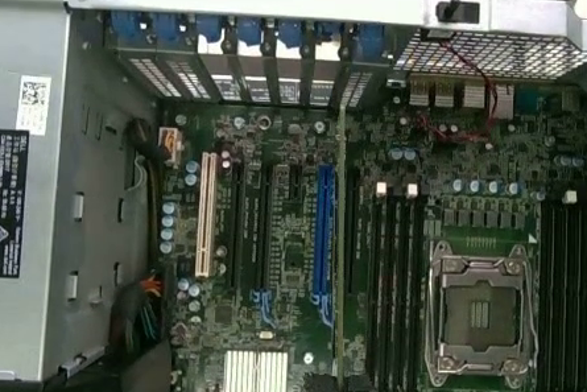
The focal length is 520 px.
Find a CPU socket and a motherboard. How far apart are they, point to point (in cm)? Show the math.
CPU socket: pixel (479, 316), depth ≈ 37.0 cm
Motherboard: pixel (450, 197), depth ≈ 37.7 cm
Gap across the image ≈ 8.7 cm
Depth gap = 37.7 − 37.0 = 0.7 cm
Straight-line distance = √(gap across the image² + depth gap²) = √(8.7² + 0.7²) = 8.7 cm
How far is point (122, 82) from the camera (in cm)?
29.7
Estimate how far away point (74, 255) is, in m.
0.25
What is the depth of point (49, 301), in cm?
22.5
